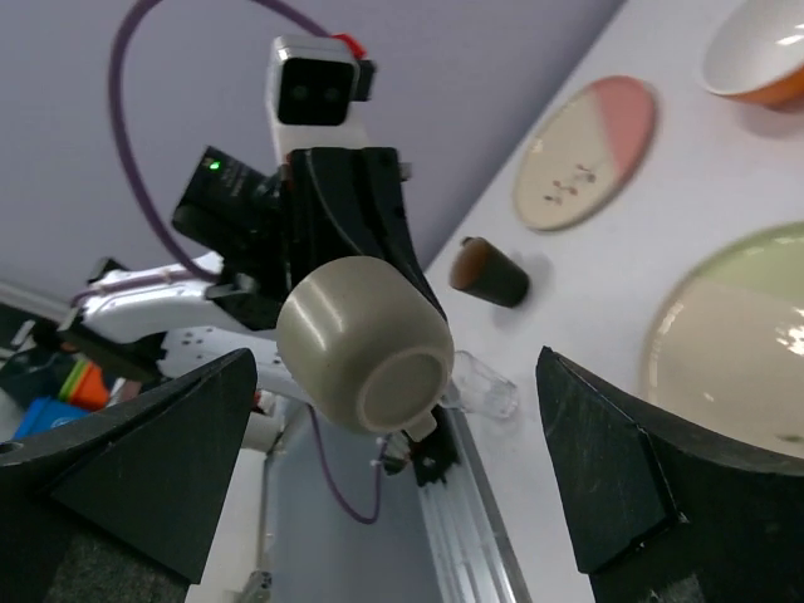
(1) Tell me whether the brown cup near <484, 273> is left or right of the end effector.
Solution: right
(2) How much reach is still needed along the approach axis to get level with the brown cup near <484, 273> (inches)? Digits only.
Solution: 11.7
